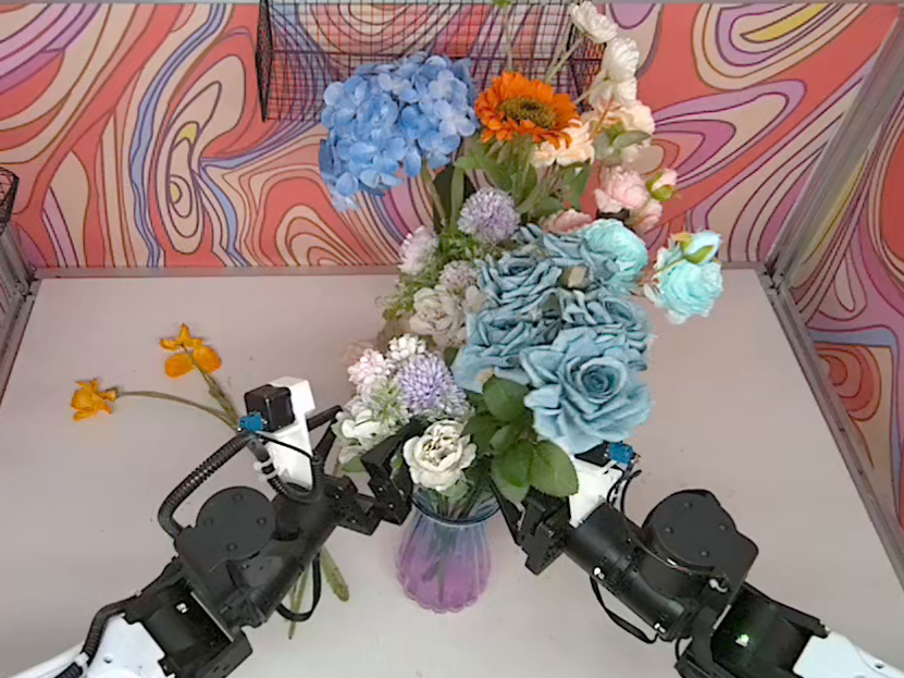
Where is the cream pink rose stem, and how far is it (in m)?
(622, 131), 0.855 m
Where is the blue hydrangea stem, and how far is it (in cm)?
(378, 128), 72.6 cm
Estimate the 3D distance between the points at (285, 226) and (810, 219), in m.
0.794
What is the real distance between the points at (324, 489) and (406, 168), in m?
0.297
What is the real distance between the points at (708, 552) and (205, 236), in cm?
89.7
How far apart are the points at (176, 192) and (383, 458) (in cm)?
68.5
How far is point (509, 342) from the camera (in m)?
0.620
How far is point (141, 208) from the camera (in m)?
1.197
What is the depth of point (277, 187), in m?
1.160
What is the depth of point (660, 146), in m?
1.140
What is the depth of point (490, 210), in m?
0.817
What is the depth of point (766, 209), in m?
1.226
